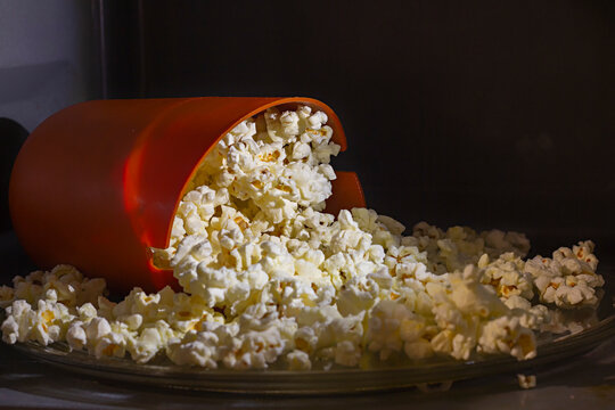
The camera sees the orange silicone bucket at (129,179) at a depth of 53.8 cm.
